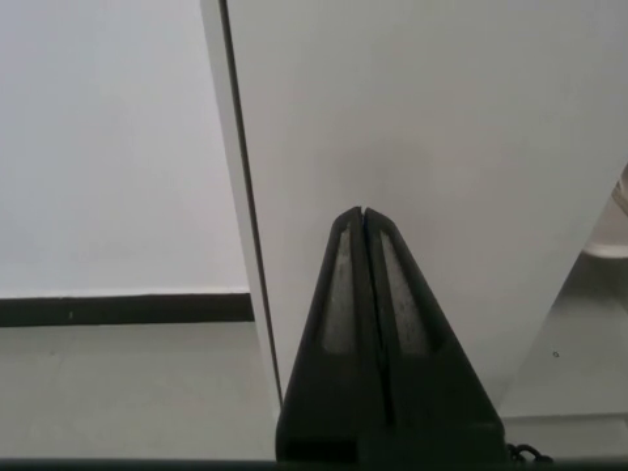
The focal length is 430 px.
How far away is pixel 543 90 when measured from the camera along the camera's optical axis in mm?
228

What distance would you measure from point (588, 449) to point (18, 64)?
887mm

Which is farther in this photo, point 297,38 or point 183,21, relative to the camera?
point 183,21

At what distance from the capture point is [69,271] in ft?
2.370

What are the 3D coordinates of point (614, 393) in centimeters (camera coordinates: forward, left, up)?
(52.2, -37.7, -19.9)

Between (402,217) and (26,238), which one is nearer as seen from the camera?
(402,217)

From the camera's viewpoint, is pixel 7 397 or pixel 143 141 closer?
pixel 143 141

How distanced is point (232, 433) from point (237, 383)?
0.260 ft

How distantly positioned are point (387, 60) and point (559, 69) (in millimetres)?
92

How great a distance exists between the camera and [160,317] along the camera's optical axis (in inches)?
30.47

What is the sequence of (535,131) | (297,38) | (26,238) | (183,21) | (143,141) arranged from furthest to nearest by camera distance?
(26,238) → (143,141) → (183,21) → (535,131) → (297,38)

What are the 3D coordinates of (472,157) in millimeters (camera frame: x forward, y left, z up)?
(254, -95, 46)

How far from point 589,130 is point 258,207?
7.92 inches

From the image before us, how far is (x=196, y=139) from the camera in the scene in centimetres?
56.7

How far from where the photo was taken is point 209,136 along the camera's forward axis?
56.2 centimetres

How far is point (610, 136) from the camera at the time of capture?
250 millimetres

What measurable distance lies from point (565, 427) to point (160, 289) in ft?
2.179

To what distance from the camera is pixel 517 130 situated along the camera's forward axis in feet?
0.797

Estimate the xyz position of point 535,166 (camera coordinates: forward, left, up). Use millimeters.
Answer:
(261, -137, 42)

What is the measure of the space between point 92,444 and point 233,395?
0.212 metres

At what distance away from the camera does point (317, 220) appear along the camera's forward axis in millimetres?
275

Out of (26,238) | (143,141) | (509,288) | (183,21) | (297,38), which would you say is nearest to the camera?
(297,38)

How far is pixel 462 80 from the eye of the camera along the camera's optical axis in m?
0.223
